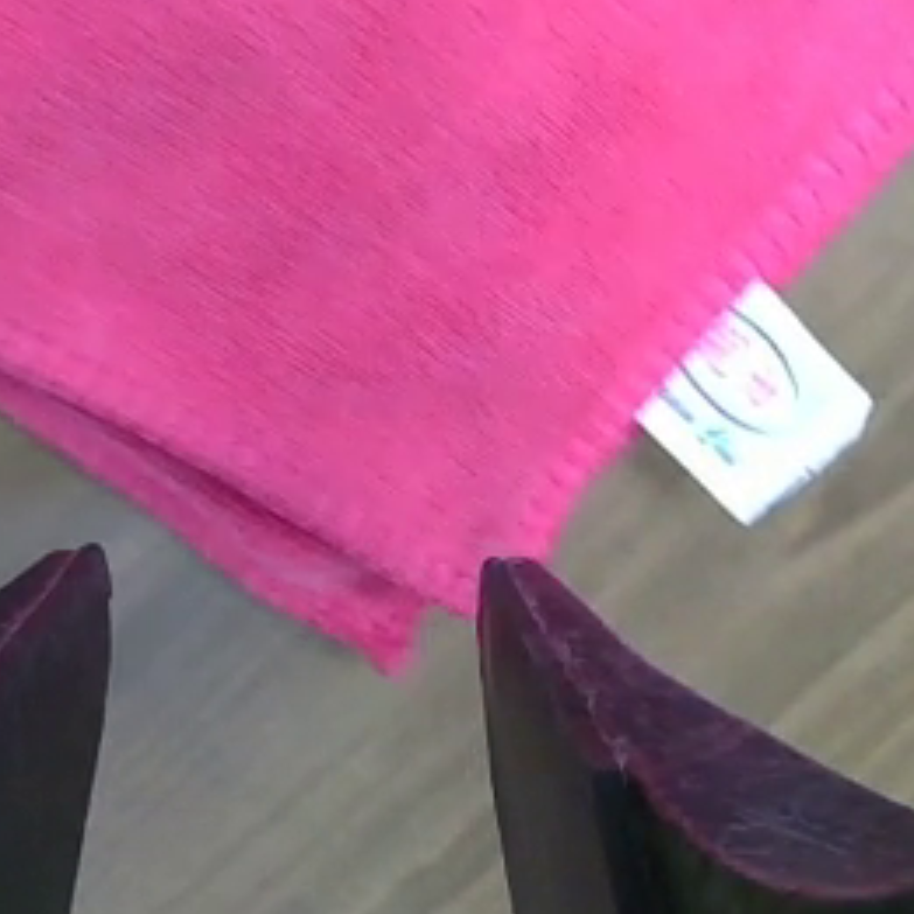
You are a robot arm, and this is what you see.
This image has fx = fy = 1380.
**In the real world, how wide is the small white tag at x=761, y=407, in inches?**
roughly 0.9 inches

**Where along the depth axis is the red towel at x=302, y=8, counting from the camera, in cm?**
roughly 15.3 centimetres

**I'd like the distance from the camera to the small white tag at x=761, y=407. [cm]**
roughly 18.5 centimetres

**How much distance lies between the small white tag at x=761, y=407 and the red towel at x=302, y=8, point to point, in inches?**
roughly 3.2 inches

